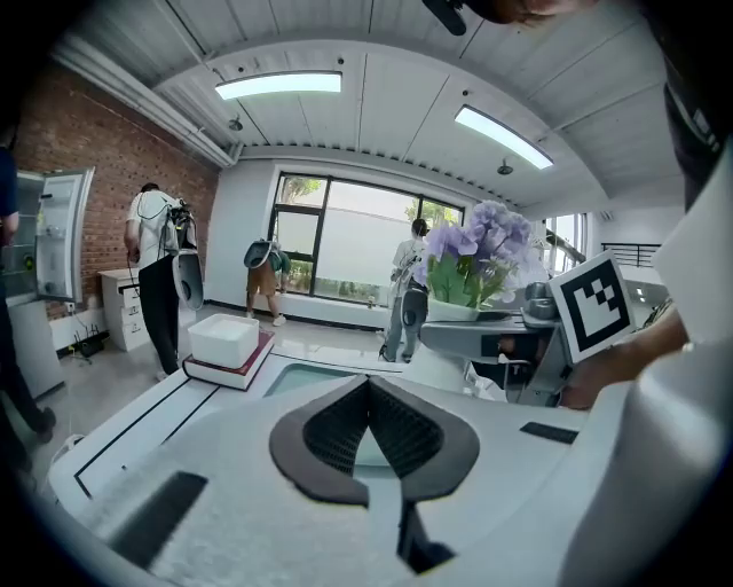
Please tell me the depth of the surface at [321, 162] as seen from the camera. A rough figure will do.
8 ft
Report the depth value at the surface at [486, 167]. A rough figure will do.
6 ft
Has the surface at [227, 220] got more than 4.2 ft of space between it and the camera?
yep
